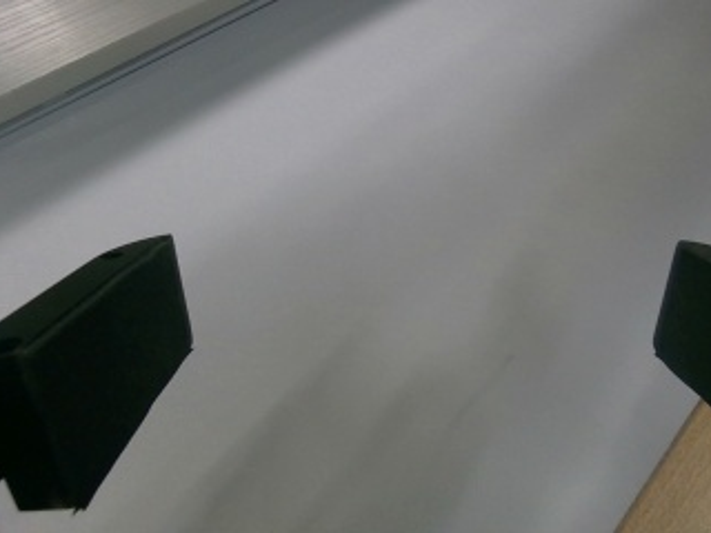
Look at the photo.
Prompt: How far does the camera sit from pixel [432, 287]?
[1] 7 cm
[2] 64 cm
[3] 31 cm
[4] 15 cm
Response: 4

Prompt: Guess how far pixel [438, 227] is from the lens.
[1] 16 cm
[2] 30 cm
[3] 9 cm
[4] 55 cm
Response: 1

Prompt: Kindly provide the distance between pixel [452, 58] and pixel [138, 460].
[1] 31 cm
[2] 19 cm
Response: 2

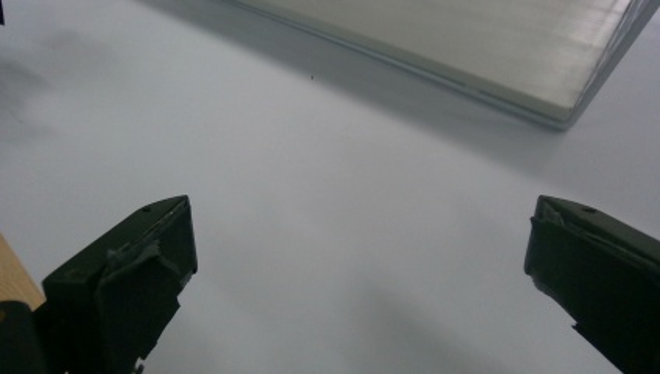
Prompt: How far does the camera sit from pixel [237, 89]?
[1] 24 cm
[2] 15 cm
Response: 1

Prompt: Guess how far pixel [475, 275] is from the lens.
[1] 15 cm
[2] 24 cm
Response: 1

Prompt: Kindly provide the distance between pixel [262, 349] and pixel [475, 275].
[1] 10 cm
[2] 16 cm
Response: 1

